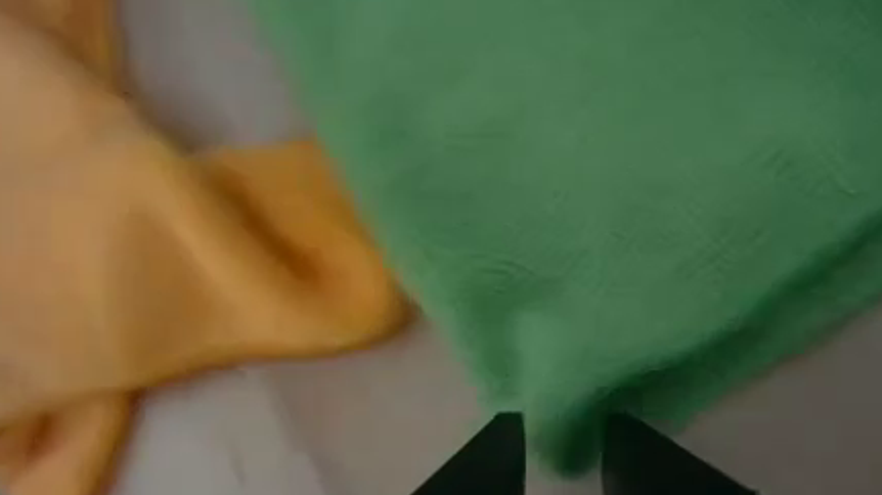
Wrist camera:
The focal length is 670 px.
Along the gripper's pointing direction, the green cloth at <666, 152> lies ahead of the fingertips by 2.0 cm.
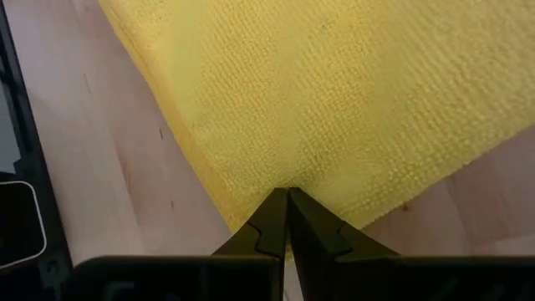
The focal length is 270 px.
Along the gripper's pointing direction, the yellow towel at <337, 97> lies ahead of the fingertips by 0.7 cm.
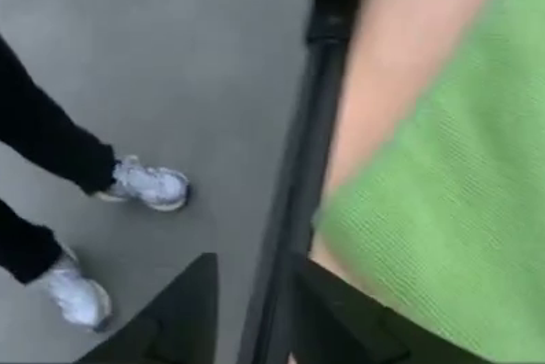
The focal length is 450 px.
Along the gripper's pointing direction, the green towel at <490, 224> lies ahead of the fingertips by 5.4 cm.
